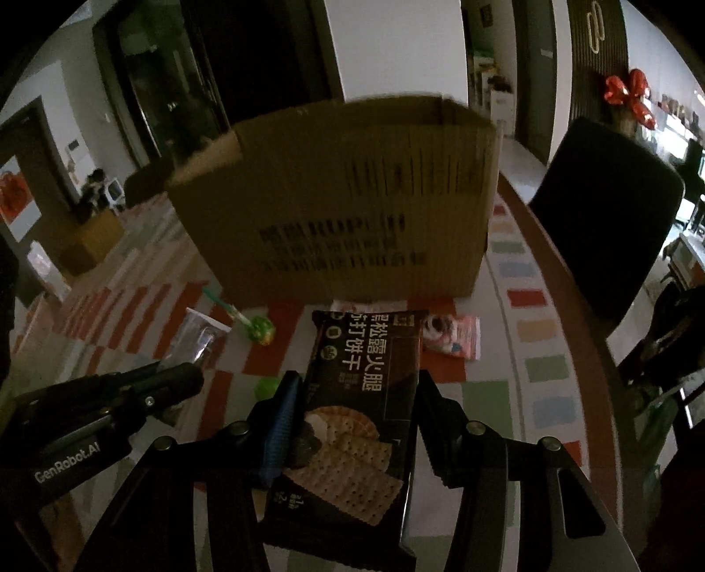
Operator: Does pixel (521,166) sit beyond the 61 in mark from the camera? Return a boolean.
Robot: True
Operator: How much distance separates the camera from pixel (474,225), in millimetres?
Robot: ~166 mm
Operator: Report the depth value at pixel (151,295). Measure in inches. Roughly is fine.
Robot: ~12 in
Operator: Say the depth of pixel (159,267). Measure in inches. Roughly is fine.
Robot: ~14 in
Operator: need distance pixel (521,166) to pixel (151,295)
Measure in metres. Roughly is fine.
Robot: ~2.77 m
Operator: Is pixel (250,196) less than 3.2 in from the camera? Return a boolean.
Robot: False
